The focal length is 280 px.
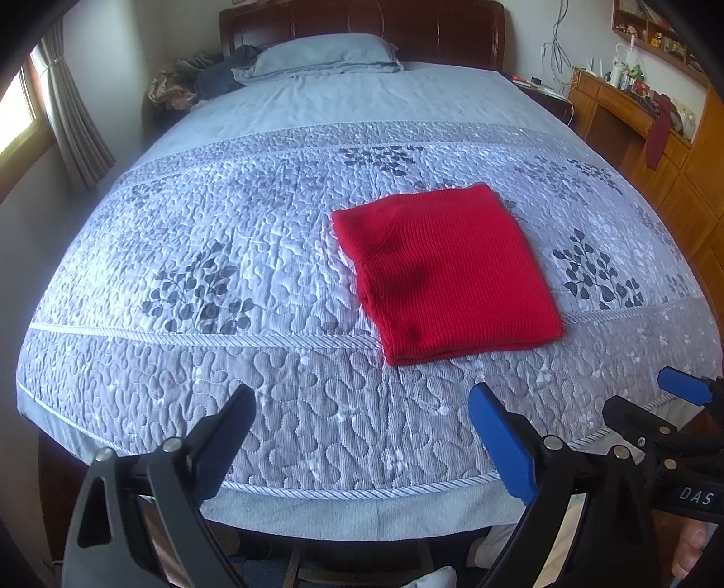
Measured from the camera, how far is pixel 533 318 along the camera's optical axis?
0.252 m

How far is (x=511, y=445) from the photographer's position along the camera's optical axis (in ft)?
0.254

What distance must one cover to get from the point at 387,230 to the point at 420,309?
0.364 ft

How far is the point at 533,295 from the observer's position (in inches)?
10.30

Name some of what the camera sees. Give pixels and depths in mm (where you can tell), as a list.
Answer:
- wooden desk [634,113]
- dark wooden headboard [362,22]
- bed [226,203]: 456 mm
- garment [446,271]: 297 mm
- pale blue pillow [324,54]

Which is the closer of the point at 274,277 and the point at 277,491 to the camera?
the point at 277,491

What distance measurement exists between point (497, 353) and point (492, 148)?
0.516 m

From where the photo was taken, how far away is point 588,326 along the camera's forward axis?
0.886 ft

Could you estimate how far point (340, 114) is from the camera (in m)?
0.672

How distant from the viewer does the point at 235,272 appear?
35.3cm

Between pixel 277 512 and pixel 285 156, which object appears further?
pixel 285 156

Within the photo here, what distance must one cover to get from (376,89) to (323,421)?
1.055m

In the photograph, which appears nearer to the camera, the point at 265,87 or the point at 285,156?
the point at 285,156

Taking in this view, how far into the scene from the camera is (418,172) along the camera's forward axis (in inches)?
18.95

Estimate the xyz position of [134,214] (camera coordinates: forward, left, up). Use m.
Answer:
(0.456, 0.521, 0.216)

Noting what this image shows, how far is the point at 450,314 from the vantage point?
0.896 feet

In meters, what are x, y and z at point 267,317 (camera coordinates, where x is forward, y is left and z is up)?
(0.306, 0.107, -0.010)

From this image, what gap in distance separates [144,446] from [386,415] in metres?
0.273
